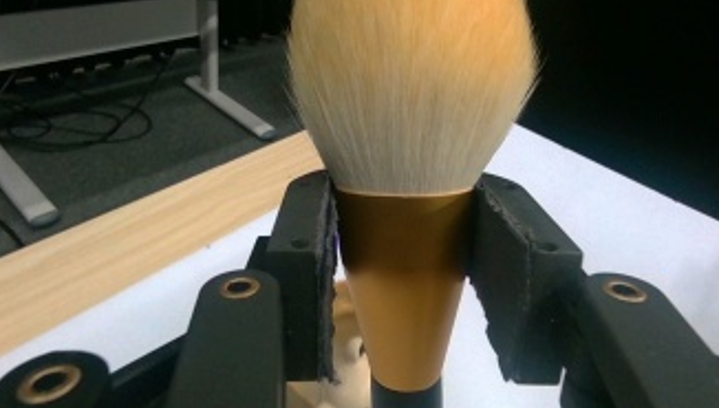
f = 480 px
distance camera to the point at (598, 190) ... 19.3 inches
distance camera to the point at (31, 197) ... 49.5 inches
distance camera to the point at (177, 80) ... 76.6 inches
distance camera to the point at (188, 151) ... 62.9 inches
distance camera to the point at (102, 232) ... 14.8 inches
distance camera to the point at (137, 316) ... 11.8 inches
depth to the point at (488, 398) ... 11.6 inches
